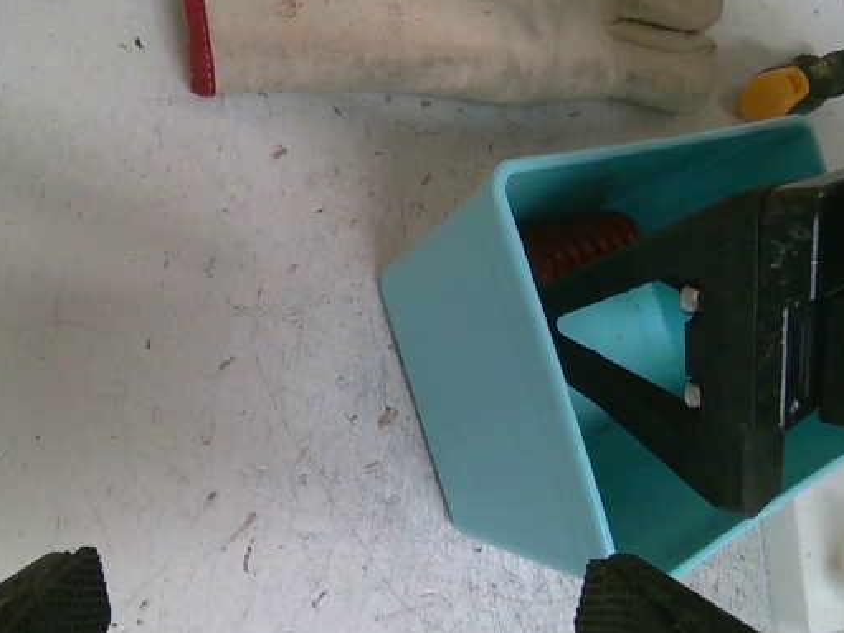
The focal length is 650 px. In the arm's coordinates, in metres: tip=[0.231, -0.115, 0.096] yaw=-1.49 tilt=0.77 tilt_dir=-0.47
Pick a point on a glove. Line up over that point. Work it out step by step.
Glove: pixel (476, 30)
Spot straight below the gripper: (198, 545)
Offset right in the picture ≈ 0.081 m
Offset up in the picture ≈ 0.170 m
Picture right, in the arm's axes = (cos(yaw), sin(yaw)) = (cos(-1.49), sin(-1.49)) = (0.081, -0.997)
Picture up, in the arm's axes = (-sin(yaw), cos(yaw)) = (0.997, 0.081)
Move = offset right × picture right + offset up × picture up = 0.081 × (0.081, -0.997) + 0.170 × (0.997, 0.081) = (0.176, -0.067) m
Target = tip + move = (0.231, -0.115) + (0.176, -0.067) = (0.407, -0.182) m
Distance to move = √(0.176² + (-0.067)²) = 0.188 m
Already lined up (within 0.02 m)? 0.188 ≥ 0.02, so no
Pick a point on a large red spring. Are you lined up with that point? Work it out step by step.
Large red spring: pixel (560, 245)
Spot straight below the gripper: (198, 545)
Offset right in the picture ≈ 0.105 m
Offset up in the picture ≈ 0.093 m
Picture right, in the arm's axes = (cos(yaw), sin(yaw)) = (cos(-1.49), sin(-1.49)) = (0.081, -0.997)
Picture up, in the arm's axes = (-sin(yaw), cos(yaw)) = (0.997, 0.081)
Move = offset right × picture right + offset up × picture up = 0.105 × (0.081, -0.997) + 0.093 × (0.997, 0.081) = (0.101, -0.097) m
Target = tip + move = (0.231, -0.115) + (0.101, -0.097) = (0.332, -0.212) m
Distance to move = √(0.101² + (-0.097)²) = 0.140 m
Lined up (within 0.02 m)? 0.140 ≥ 0.02, so no
